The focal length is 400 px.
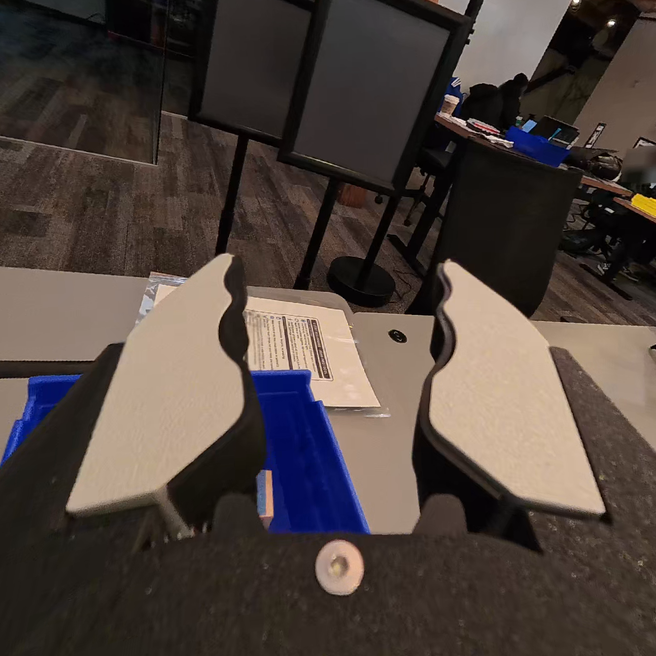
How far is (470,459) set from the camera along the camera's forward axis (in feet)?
0.220

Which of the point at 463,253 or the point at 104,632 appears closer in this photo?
the point at 104,632

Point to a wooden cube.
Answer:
[264,495]

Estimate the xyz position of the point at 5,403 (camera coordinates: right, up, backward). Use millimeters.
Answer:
(-288, -65, -375)

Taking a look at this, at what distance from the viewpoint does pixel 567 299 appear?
9.761ft

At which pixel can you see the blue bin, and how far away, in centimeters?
[304, 449], 36.3 centimeters

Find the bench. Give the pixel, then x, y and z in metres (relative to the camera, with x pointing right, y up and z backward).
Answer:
(637,408), at (0.611, -0.154, -0.778)

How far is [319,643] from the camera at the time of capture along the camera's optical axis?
4.6cm

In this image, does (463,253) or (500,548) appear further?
(463,253)

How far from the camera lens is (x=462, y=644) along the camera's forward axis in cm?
4.6

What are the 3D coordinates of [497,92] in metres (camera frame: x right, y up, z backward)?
(1.657, 2.305, -3.604)

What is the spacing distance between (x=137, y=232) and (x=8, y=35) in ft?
12.324

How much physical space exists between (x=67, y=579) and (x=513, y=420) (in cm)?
7.1

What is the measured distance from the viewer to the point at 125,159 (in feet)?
8.093

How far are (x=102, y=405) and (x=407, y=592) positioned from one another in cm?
6.0

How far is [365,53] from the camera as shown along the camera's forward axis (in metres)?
0.615

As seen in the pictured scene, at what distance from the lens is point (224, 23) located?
0.751m

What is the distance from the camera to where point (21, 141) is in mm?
2242

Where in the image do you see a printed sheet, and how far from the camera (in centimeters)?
[319,357], 55.2 centimeters

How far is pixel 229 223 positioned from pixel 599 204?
4274mm

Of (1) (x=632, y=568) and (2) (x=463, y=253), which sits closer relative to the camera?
(1) (x=632, y=568)
